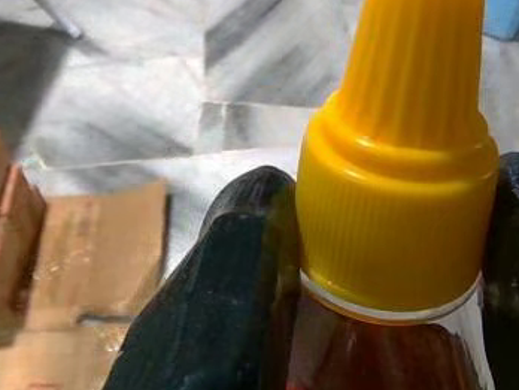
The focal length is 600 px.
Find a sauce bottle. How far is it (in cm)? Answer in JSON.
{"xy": [400, 153], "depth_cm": 7.0}
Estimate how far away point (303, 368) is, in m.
0.086
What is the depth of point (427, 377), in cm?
8.3
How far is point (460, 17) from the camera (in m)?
0.066
